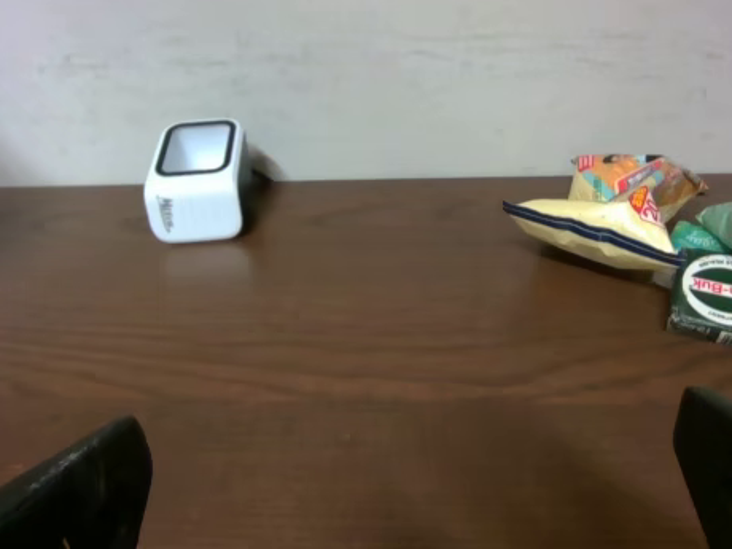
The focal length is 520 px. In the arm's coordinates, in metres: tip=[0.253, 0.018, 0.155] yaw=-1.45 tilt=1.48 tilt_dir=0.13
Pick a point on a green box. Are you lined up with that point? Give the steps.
Green box: pixel (724, 295)
Where the gripper would land if lowered vertically: below the picture
Error right in the picture ≈ 0.214 m
Error up in the picture ≈ 0.223 m
Picture right, in the arm's axes = (cos(yaw), sin(yaw)) = (cos(-1.45), sin(-1.45)) = (0.121, -0.993)
Picture up, in the arm's axes = (-sin(yaw), cos(yaw)) = (0.993, 0.121)
Move = error right * picture right + error up * picture up = 0.214 * (0.121, -0.993) + 0.223 * (0.993, 0.121) = (0.247, -0.186) m
New position = tip + move = (0.253, 0.018) + (0.247, -0.186) = (0.500, -0.168) m
Distance to move = sqrt(0.247^2 + (-0.186)^2) = 0.309 m
Lined up (within 0.02 m)? 0.309 >= 0.02, so no
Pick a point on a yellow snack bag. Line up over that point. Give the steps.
Yellow snack bag: pixel (608, 214)
Where the gripper would land if lowered vertically: below the picture
Error right in the picture ≈ 0.151 m
Error up in the picture ≈ 0.281 m
Picture right, in the arm's axes = (cos(yaw), sin(yaw)) = (cos(-1.45), sin(-1.45)) = (0.121, -0.993)
Picture up, in the arm's axes = (-sin(yaw), cos(yaw)) = (0.993, 0.121)
Move = error right * picture right + error up * picture up = 0.151 * (0.121, -0.993) + 0.281 * (0.993, 0.121) = (0.297, -0.116) m
New position = tip + move = (0.253, 0.018) + (0.297, -0.116) = (0.550, -0.098) m
Distance to move = sqrt(0.297^2 + (-0.116)^2) = 0.319 m
Lined up to begin with (within 0.02 m)? 0.319 >= 0.02, so no
